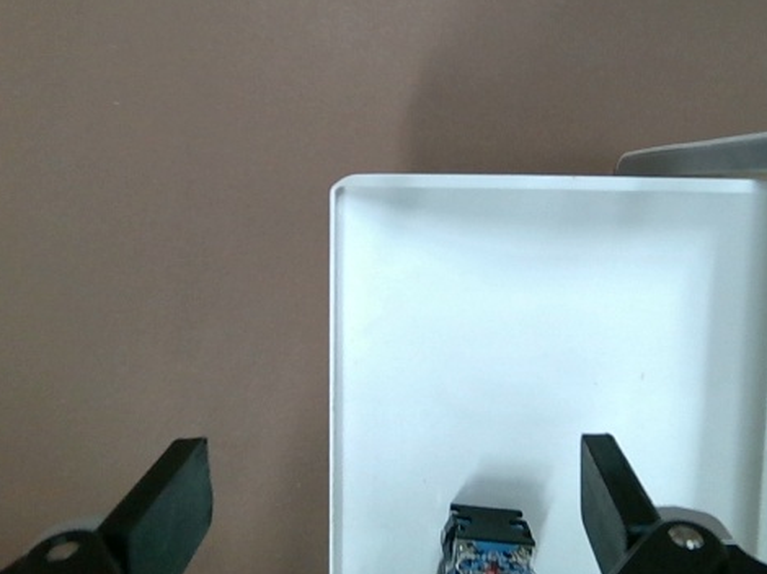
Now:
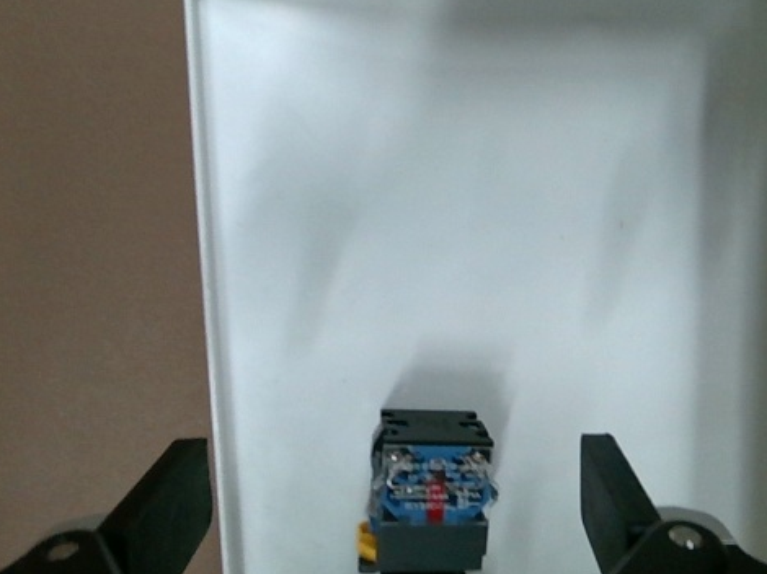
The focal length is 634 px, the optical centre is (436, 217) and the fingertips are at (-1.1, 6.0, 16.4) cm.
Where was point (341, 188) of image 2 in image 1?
[433, 341]
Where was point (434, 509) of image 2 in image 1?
out of view
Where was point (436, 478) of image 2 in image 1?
[491, 566]
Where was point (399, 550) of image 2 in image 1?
out of view
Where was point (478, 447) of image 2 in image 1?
[524, 546]
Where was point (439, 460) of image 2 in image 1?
[494, 553]
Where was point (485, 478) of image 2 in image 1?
[527, 569]
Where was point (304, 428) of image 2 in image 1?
[393, 513]
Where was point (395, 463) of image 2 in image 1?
[462, 553]
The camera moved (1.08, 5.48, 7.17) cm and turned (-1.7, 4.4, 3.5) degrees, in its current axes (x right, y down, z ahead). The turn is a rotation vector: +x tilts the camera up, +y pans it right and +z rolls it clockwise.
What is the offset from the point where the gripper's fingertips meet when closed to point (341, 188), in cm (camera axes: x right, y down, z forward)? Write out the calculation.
Match in image 1: (433, 341)
Lens distortion: small
With the camera's turn undone = (433, 341) rotated by (1.7, -4.4, -3.5) degrees = (391, 323)
Parallax in y = 323 - 188 = 135 px
Pixels from centre = 323 - 217 = 106 px
Depth = (focal length * move down - pixels from centre * move ahead) / parallax = (634 * 5.48 - 106 * 7.17) / 135 = (3474.32 - 760.02) / 135 = 2714.3 / 135 = 20.1 cm
Right of the camera = (x - centre x) * depth / focal length = (341 - 436) * 20.1 / 634 = -3.0 cm
Down from the camera = (y - centre y) * depth / focal length = (188 - 217) * 20.1 / 634 = -0.9 cm
From the fingertips = (right, down, depth) - fingertips = (-3.0, -0.9, 20.1) - (-1.1, 6.0, 16.4) = (-1.9, -6.9, 3.7) cm
Between the fingers? no
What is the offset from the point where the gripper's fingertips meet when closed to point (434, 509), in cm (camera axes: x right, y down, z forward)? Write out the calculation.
Match in image 1: out of view, so can't triangulate
Estimated depth ≈ 18.2 cm
Right of the camera = (x - centre x) * depth / focal length = (434 - 436) * 18.2 / 634 = -0.1 cm
Down from the camera = (y - centre y) * depth / focal length = (509 - 217) * 18.2 / 634 = 8.4 cm
From the fingertips = (right, down, depth) - fingertips = (-0.1, 8.4, 18.2) - (-1.1, 6.0, 16.4) = (1.0, 2.4, 1.8) cm
Between the fingers? no
